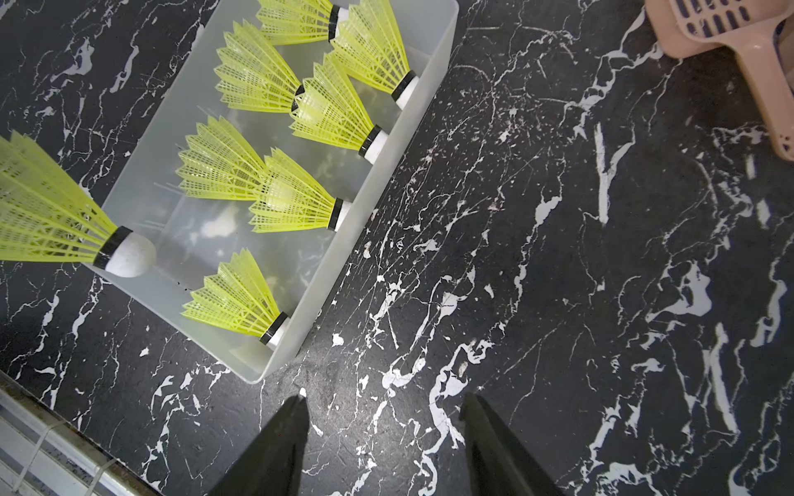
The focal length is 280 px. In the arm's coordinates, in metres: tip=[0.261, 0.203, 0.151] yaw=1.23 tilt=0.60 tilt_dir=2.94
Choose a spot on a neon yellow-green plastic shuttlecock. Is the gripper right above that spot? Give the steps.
Neon yellow-green plastic shuttlecock: at (257, 85)
Spot straight below the gripper: (402, 339)
Offset right in the image: about -0.112 m
Offset up in the image: about 0.187 m
Image right, in the arm's axes = (cos(yaw), sin(yaw)) = (cos(1.23), sin(1.23)) = (0.334, 0.942)
Image up, in the arm's axes = (-sin(yaw), cos(yaw)) = (-0.942, 0.334)
Move = offset right * image right + offset up * image up = -0.112 * (0.334, 0.942) + 0.187 * (-0.942, 0.334) = (-0.214, -0.043) m
New position = tip + move = (0.261, 0.203) + (-0.214, -0.043) = (0.047, 0.160) m
Length of the move = sqrt((-0.214)^2 + (-0.043)^2) = 0.218 m
Lined up (within 0.02 m)? 0.218 >= 0.02, so no
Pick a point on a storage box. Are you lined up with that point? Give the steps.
Storage box: at (197, 230)
Spot straight below the gripper: (402, 339)
Offset right in the image: about -0.192 m
Offset up in the image: about 0.089 m
Image right, in the arm's axes = (cos(yaw), sin(yaw)) = (cos(1.23), sin(1.23)) = (0.334, 0.942)
Image up, in the arm's axes = (-sin(yaw), cos(yaw)) = (-0.942, 0.334)
Move = offset right * image right + offset up * image up = -0.192 * (0.334, 0.942) + 0.089 * (-0.942, 0.334) = (-0.148, -0.151) m
New position = tip + move = (0.261, 0.203) + (-0.148, -0.151) = (0.113, 0.052) m
Length of the move = sqrt((-0.148)^2 + (-0.151)^2) = 0.211 m
Lined up (within 0.02 m)? 0.211 >= 0.02, so no
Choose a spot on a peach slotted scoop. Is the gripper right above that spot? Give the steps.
Peach slotted scoop: at (693, 25)
Spot straight below the gripper: (402, 339)
Offset right in the image: about 0.243 m
Offset up in the image: about 0.244 m
Image right, in the arm's axes = (cos(yaw), sin(yaw)) = (cos(1.23), sin(1.23)) = (0.334, 0.942)
Image up, in the arm's axes = (-sin(yaw), cos(yaw)) = (-0.942, 0.334)
Move = offset right * image right + offset up * image up = 0.243 * (0.334, 0.942) + 0.244 * (-0.942, 0.334) = (-0.149, 0.310) m
New position = tip + move = (0.261, 0.203) + (-0.149, 0.310) = (0.112, 0.513) m
Length of the move = sqrt((-0.149)^2 + 0.310^2) = 0.344 m
Lined up (within 0.02 m)? 0.344 >= 0.02, so no
